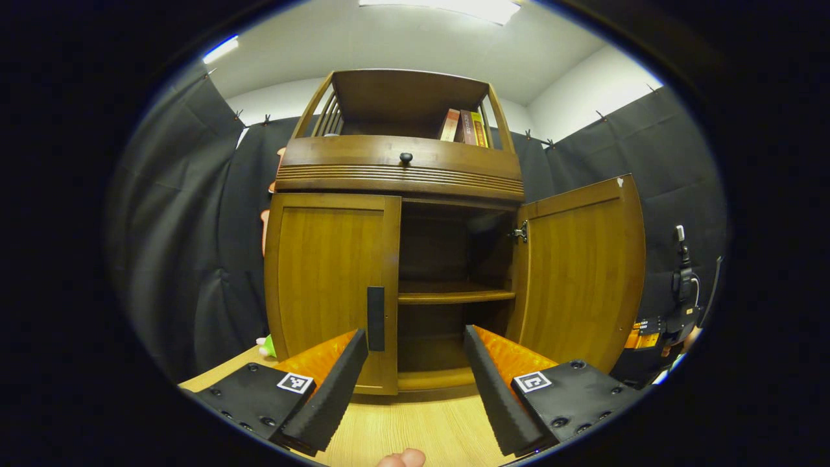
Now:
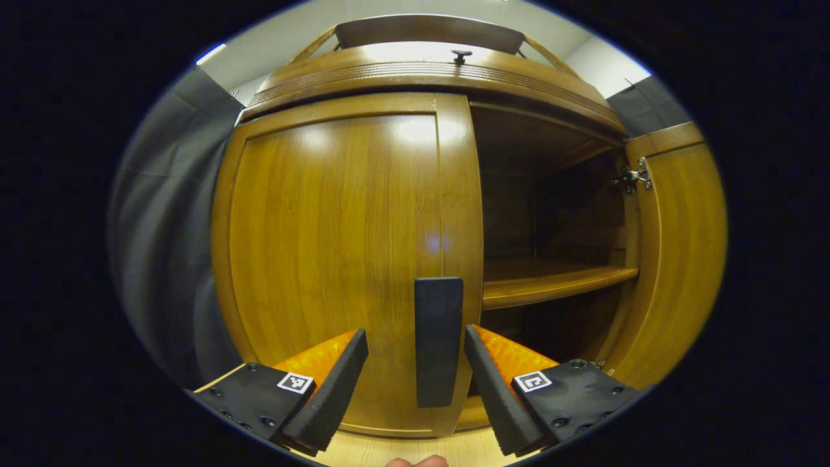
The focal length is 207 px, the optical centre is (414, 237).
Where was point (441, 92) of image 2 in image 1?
[388, 194]
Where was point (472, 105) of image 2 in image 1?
[404, 201]
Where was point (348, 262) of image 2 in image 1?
[341, 278]
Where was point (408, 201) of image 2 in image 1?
[367, 254]
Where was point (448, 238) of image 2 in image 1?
[383, 270]
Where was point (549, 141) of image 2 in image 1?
[462, 210]
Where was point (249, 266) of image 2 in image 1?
[288, 278]
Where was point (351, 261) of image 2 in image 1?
[342, 278]
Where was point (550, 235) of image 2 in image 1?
[476, 265]
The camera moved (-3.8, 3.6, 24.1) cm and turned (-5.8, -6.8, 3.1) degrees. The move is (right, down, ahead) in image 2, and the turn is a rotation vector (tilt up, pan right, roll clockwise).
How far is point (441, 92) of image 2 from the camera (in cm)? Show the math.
Match in image 1: (388, 194)
Lens distortion: too large to triangulate
Depth: about 17.6 cm
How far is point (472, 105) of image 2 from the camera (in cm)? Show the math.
Match in image 1: (404, 201)
Lens distortion: too large to triangulate
Depth: about 18.1 cm
